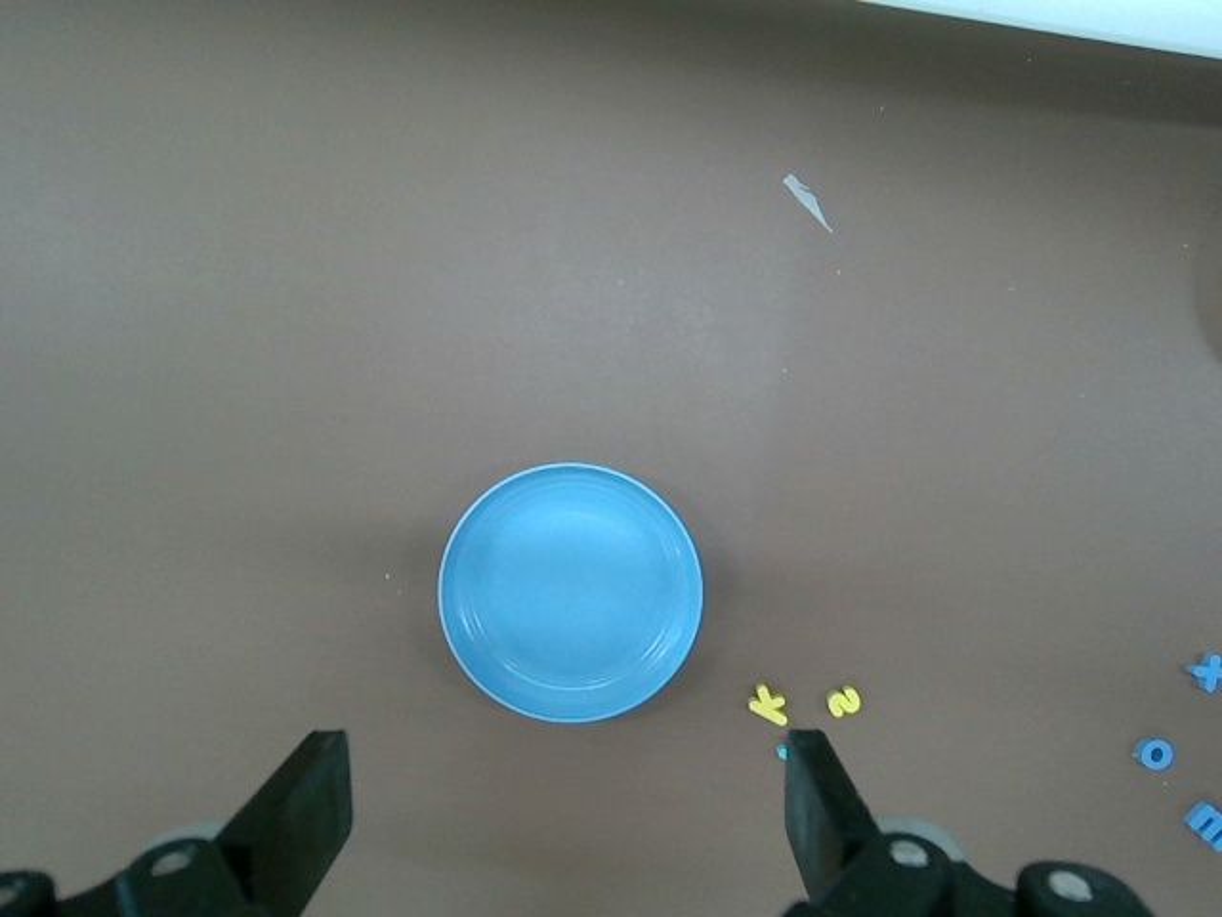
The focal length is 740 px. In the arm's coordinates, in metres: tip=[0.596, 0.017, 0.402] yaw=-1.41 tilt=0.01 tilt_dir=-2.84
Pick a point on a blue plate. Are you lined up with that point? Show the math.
Blue plate: at (573, 591)
Where the gripper would land: (603, 495)
Gap right in the picture ≈ -0.025 m
Gap up in the picture ≈ -0.075 m
Picture right, in the arm's axes = (cos(yaw), sin(yaw)) = (cos(-1.41), sin(-1.41)) = (0.160, -0.987)
Picture up, in the arm's axes = (-sin(yaw), cos(yaw)) = (0.987, 0.160)
Move = gap right × picture right + gap up × picture up = -0.025 × (0.160, -0.987) + (-0.075) × (0.987, 0.160) = (-0.078, 0.013) m
Target = tip + move = (0.596, 0.017) + (-0.078, 0.013) = (0.518, 0.030) m
Distance to move = √((-0.078)² + 0.013²) = 0.079 m
Lined up (within 0.02 m)? 0.079 ≥ 0.02, so no
